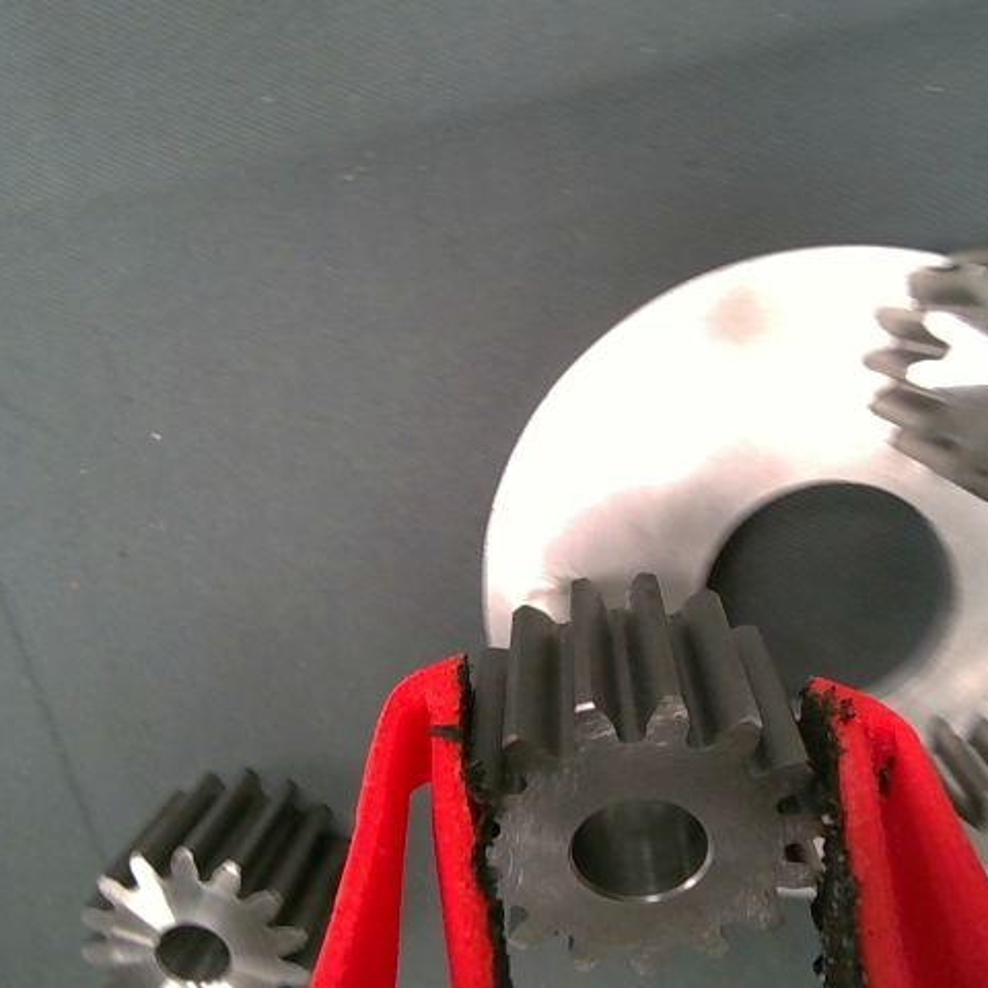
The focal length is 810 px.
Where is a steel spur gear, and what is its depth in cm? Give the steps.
Position in the image: (645, 772)
Opposite edges: (485, 793), (803, 749)
Apparent size = √((803 - 485)² + (793 - 749)²) = 321 px
Physical size ≈ 3.2 cm
Depth = focal length × physical size / apparent size = 810 × 3.2 / 321 = 8.1 cm
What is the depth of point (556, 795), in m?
0.082
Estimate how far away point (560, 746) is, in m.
0.081
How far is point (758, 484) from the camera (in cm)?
15.9
